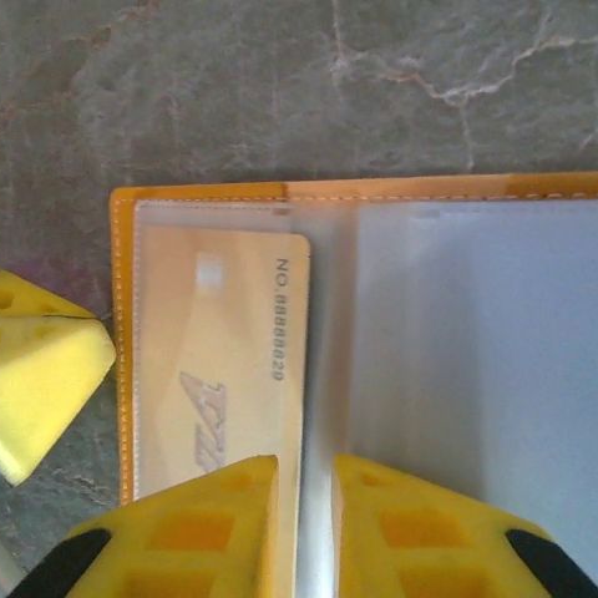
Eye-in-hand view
Are my jaws positioned on the left of the holder at x=201, y=192?
No

to avoid bumping into the gold credit card at x=219, y=361, should the gripper go left or right?
Right

If the robot picked up the holder at x=201, y=192 and carried it over to the gold credit card at x=219, y=361, would it move up or down in the image?
Down

